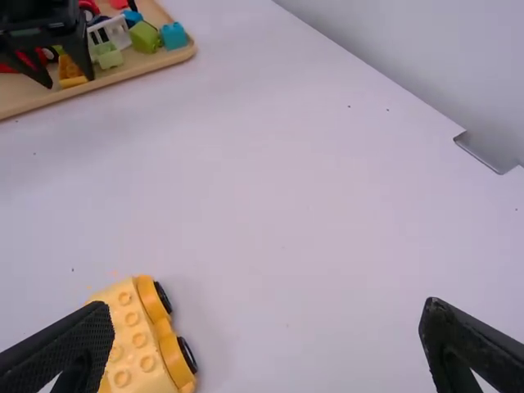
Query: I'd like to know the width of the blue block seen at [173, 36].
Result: The blue block seen at [173, 36] measures 3.4 cm across.
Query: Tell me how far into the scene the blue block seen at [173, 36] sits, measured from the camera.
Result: The range from the camera to the blue block seen at [173, 36] is 47.1 cm.
